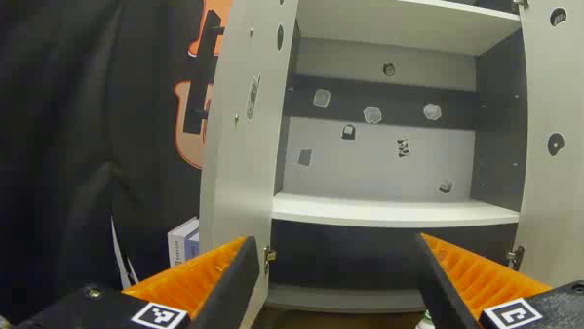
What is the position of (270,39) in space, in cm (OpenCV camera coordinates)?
(-3.0, -17.2, 35.5)

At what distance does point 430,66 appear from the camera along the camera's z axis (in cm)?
72.2

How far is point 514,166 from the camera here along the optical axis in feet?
1.738

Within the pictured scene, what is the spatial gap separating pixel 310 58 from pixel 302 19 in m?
0.140

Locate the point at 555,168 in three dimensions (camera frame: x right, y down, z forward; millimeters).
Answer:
(427, 37, 384)

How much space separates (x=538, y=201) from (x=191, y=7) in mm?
1202

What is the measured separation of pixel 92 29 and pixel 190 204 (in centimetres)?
72.9

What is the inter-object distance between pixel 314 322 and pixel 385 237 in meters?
0.292

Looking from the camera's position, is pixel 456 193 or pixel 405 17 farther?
pixel 456 193

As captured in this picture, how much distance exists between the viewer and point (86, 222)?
790 millimetres

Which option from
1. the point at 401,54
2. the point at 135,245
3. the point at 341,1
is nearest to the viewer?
the point at 341,1

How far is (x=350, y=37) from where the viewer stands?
712mm

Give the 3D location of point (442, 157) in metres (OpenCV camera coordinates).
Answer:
(0.389, -0.007, 0.750)

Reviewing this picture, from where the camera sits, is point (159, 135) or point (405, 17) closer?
point (405, 17)

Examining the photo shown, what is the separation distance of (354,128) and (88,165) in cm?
79.9

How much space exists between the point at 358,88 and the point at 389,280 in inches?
21.26

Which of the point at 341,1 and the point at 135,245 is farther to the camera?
the point at 135,245

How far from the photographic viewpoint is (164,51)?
0.969m

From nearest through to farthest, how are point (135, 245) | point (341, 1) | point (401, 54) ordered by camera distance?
1. point (341, 1)
2. point (401, 54)
3. point (135, 245)

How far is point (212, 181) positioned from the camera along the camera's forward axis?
0.861 ft

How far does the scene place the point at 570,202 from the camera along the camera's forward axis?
1.110ft

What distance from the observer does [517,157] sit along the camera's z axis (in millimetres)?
519

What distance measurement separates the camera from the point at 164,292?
104 millimetres
